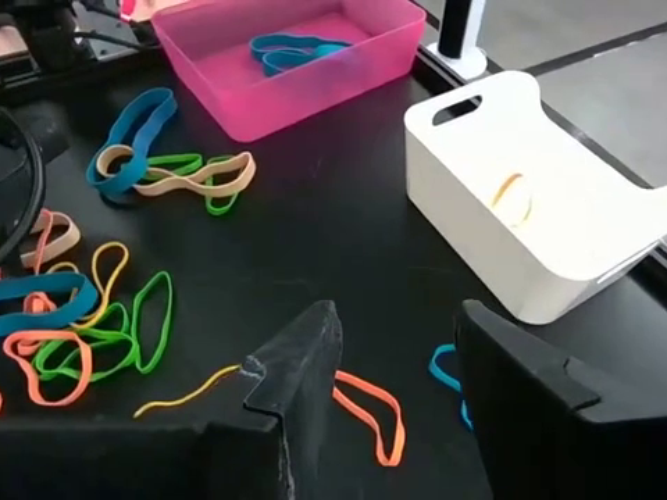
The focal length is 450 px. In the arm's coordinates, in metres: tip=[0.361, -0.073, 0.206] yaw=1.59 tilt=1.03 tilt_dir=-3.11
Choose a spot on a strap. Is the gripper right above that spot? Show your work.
Strap: pixel (377, 389)
Spot straight below the gripper: (384, 491)
Offset right in the picture ≈ -0.003 m
Offset up in the picture ≈ 0.062 m
Picture right, in the arm's axes = (cos(yaw), sin(yaw)) = (cos(1.59), sin(1.59)) = (-0.019, 1.000)
Picture up, in the arm's axes = (-sin(yaw), cos(yaw)) = (-1.000, -0.019)
Move = offset right × picture right + offset up × picture up = -0.003 × (-0.019, 1.000) + 0.062 × (-1.000, -0.019) = (-0.062, -0.004) m
Goal = tip + move = (0.361, -0.073) + (-0.062, -0.004) = (0.299, -0.077) m
Distance to move = √((-0.062)² + (-0.004)²) = 0.062 m
Lined up (within 0.02 m)? 0.062 ≥ 0.02, so no
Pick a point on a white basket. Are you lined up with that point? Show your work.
White basket: pixel (602, 217)
Spot straight below the gripper: (384, 491)
Offset right in the picture ≈ 0.186 m
Offset up in the picture ≈ 0.198 m
Picture right, in the arm's axes = (cos(yaw), sin(yaw)) = (cos(1.59), sin(1.59)) = (-0.019, 1.000)
Picture up, in the arm's axes = (-sin(yaw), cos(yaw)) = (-1.000, -0.019)
Move = offset right × picture right + offset up × picture up = 0.186 × (-0.019, 1.000) + 0.198 × (-1.000, -0.019) = (-0.202, 0.182) m
Goal = tip + move = (0.361, -0.073) + (-0.202, 0.182) = (0.159, 0.109) m
Distance to move = √((-0.202)² + 0.182²) = 0.272 m
Lined up (within 0.02 m)? 0.272 ≥ 0.02, so no
